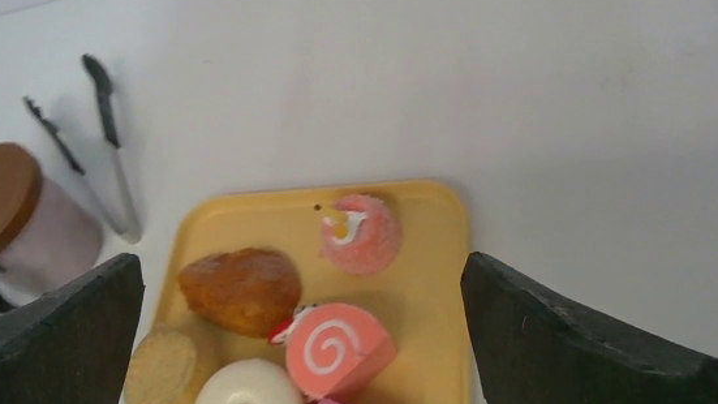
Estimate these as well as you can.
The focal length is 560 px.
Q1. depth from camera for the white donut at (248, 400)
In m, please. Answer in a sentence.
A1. The z-distance from the camera to the white donut at (248, 400) is 0.323 meters.

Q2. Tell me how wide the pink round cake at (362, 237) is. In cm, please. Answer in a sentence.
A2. The width across the pink round cake at (362, 237) works out to 5.3 centimeters.

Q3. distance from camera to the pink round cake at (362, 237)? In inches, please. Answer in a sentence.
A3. The pink round cake at (362, 237) lies at roughly 14.1 inches from the camera.

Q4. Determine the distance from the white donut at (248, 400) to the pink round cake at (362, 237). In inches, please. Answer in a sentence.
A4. Taking depth into account, the white donut at (248, 400) and the pink round cake at (362, 237) are 4.7 inches apart.

